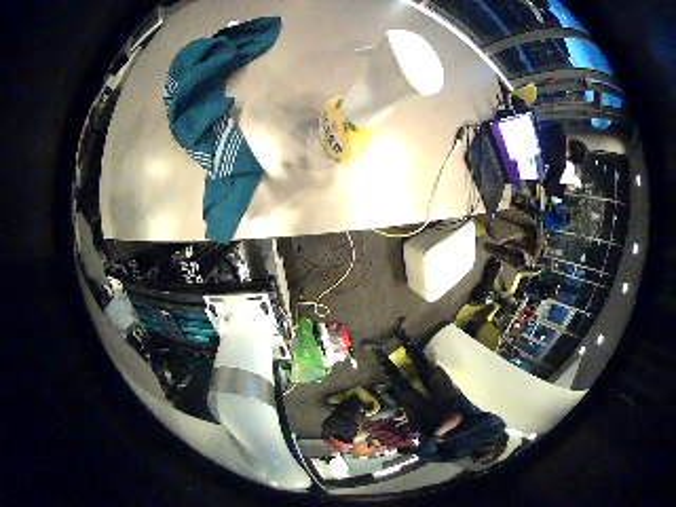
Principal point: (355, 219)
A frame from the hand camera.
closest to lens, the white box seen at column 440, row 258 or the spray bottle seen at column 372, row 94 ... The spray bottle.
lens-to-dark floor seen at column 366, row 290 distance ... 47.6 inches.
deeper of point column 320, row 336 and point column 358, row 66 ... Point column 320, row 336.
farther from camera (point column 364, row 144 vs point column 317, row 74) ... Point column 317, row 74.
measured depth of point column 467, row 322 ... 71.1 inches.
point column 248, row 243 distance to camera ... 21.8 inches.
